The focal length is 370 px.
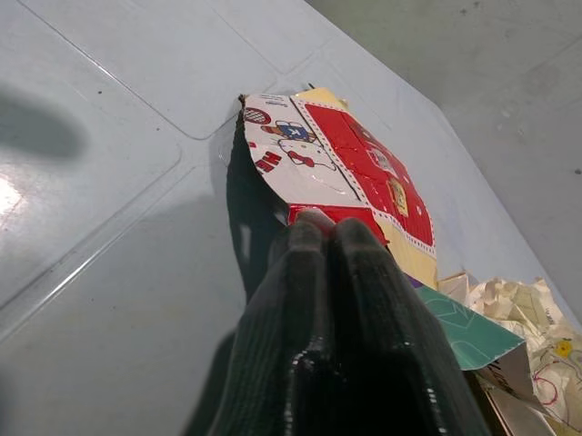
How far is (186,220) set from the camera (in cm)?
11.5

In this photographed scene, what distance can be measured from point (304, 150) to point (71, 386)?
0.12 meters

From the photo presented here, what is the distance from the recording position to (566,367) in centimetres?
22.1

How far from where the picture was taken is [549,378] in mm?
218

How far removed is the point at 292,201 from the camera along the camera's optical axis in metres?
0.13

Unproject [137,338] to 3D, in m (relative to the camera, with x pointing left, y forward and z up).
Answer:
(0.036, 0.086, -0.029)

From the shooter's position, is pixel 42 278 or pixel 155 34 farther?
pixel 155 34

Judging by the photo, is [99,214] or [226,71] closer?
[99,214]

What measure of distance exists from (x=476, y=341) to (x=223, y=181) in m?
0.10

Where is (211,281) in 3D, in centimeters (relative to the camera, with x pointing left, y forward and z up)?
(2.3, 10.9, -2.0)

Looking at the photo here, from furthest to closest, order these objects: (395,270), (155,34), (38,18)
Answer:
1. (155,34)
2. (38,18)
3. (395,270)

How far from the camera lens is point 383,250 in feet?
0.25

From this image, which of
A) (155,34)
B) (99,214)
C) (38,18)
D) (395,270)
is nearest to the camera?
(395,270)

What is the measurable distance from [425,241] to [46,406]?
0.557 feet

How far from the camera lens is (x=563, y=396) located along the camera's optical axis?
212mm

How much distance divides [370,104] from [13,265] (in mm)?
323

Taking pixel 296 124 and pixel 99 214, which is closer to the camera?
pixel 99 214

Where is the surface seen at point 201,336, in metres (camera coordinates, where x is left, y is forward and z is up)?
(0.023, 0.097, -0.033)

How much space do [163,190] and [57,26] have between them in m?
0.07

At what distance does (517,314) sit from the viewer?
0.884 feet

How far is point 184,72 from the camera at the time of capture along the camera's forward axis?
0.510ft

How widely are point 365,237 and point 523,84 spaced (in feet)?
2.51

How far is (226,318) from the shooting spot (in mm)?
106
